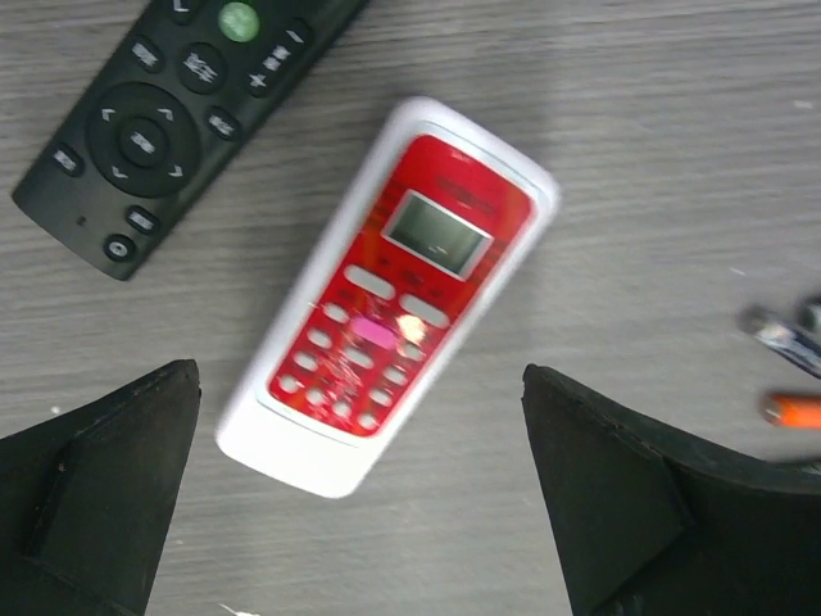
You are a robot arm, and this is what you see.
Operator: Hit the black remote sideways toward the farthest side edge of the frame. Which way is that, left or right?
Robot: right
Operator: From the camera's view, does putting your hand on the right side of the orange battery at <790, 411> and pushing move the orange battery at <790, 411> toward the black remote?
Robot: yes
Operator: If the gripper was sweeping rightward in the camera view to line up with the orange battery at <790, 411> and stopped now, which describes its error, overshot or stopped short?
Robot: stopped short
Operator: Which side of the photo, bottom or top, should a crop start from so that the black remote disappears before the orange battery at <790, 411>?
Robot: top
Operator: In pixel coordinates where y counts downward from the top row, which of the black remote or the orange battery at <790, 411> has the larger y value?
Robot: the orange battery
